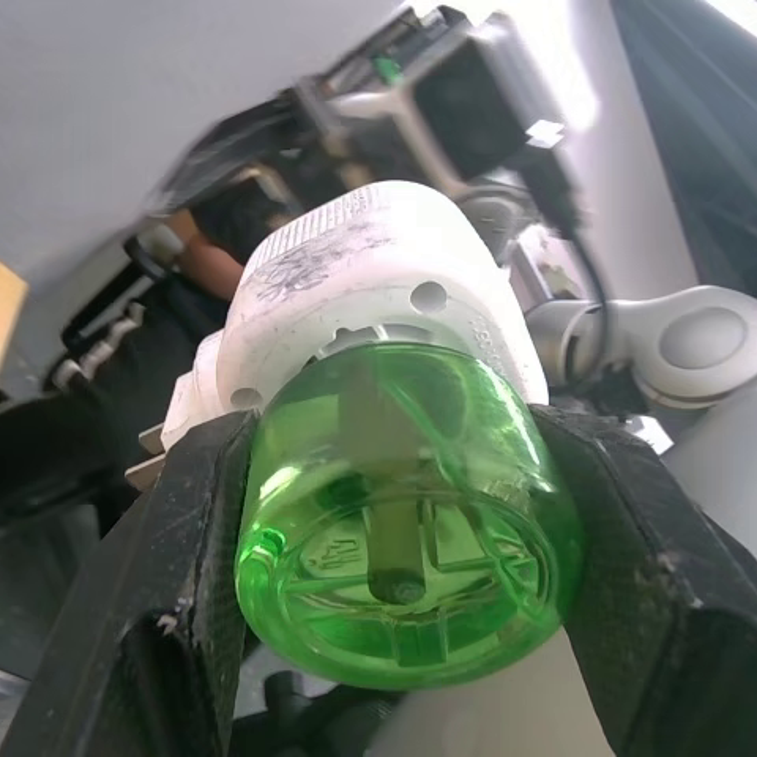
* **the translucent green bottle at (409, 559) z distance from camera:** 75 mm.
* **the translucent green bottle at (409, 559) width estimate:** 40 mm.
